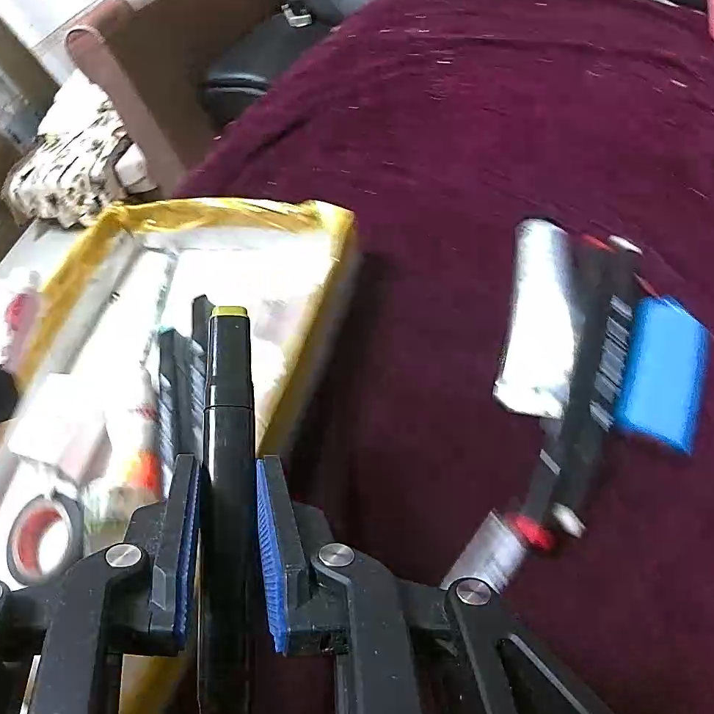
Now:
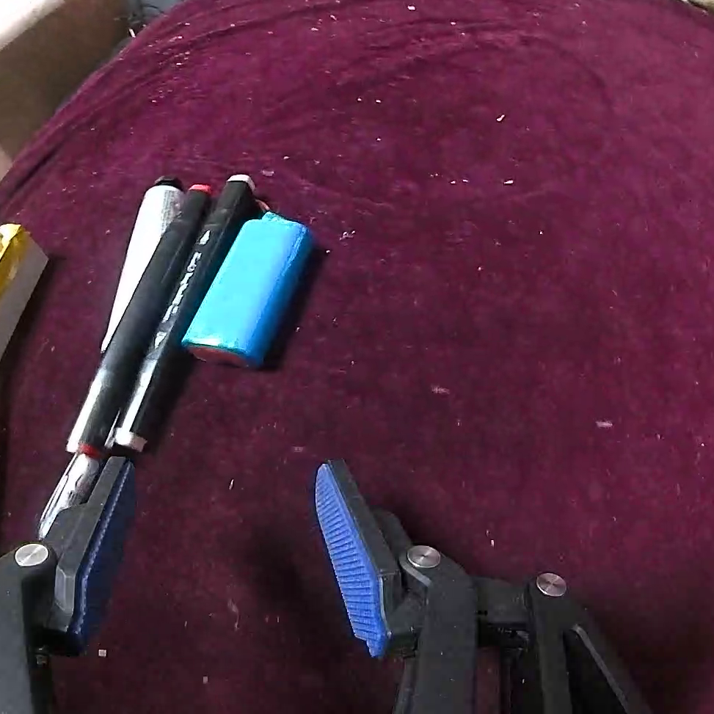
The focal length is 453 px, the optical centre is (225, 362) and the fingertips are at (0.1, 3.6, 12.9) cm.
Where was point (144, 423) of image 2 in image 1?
[583, 506]
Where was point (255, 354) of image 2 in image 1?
[687, 448]
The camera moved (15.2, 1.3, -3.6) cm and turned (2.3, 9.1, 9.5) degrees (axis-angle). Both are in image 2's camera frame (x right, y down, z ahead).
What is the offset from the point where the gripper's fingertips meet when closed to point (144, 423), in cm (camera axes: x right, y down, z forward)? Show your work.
Match in image 1: (583, 506)
Lens distortion: too large to triangulate
Depth by eye: about 17.9 cm
Right of the camera = (x - centre x) * depth / focal length = (144 - 225) * 17.9 / 453 = -3.2 cm
Down from the camera = (y - centre y) * depth / focal length = (423 - 362) * 17.9 / 453 = 2.4 cm
Offset = (right, down, depth) - fingertips = (-3.2, 2.4, 17.9) - (0.1, 3.6, 12.9) = (-3.3, -1.2, 5.0) cm
Between the fingers? no
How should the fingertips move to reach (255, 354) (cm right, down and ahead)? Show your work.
Match in image 1: (687, 448)
Lens distortion: too large to triangulate
Depth by eye: about 16.9 cm
Right of the camera = (x - centre x) * depth / focal length = (255 - 225) * 16.9 / 453 = 1.1 cm
Down from the camera = (y - centre y) * depth / focal length = (354 - 362) * 16.9 / 453 = -0.3 cm
Offset = (right, down, depth) - fingertips = (1.1, -0.3, 16.9) - (0.1, 3.6, 12.9) = (1.0, -3.9, 4.0) cm
Between the fingers? no
